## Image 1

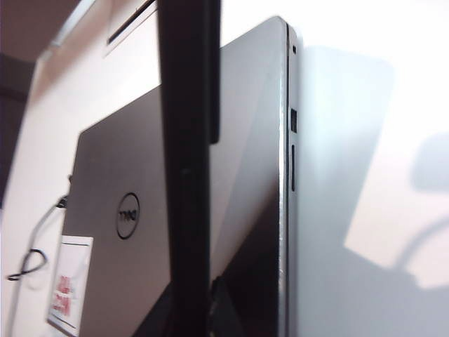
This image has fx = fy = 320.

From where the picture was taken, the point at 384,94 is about 15.2 cm away.
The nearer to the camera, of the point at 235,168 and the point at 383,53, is the point at 383,53.
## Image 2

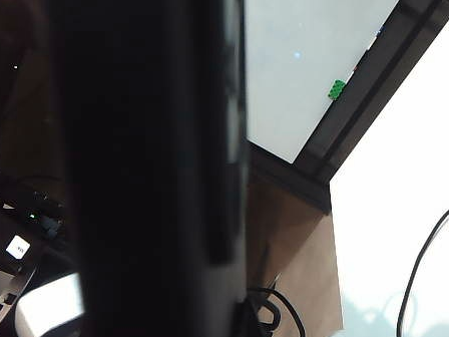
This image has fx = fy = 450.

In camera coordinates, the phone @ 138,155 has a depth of 5.9 cm.
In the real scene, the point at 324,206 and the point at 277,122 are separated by 58.9 cm, point to point.
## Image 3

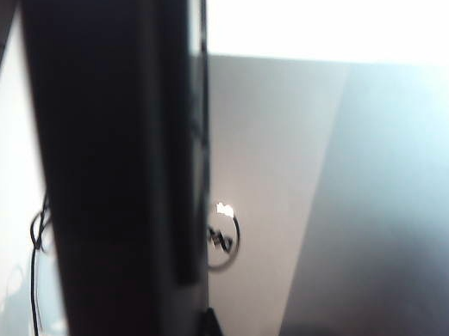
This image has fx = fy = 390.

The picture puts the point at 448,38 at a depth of 17.9 cm.
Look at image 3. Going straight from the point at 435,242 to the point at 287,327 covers 8.1 cm.
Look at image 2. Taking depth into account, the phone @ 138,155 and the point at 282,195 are 272.2 cm apart.
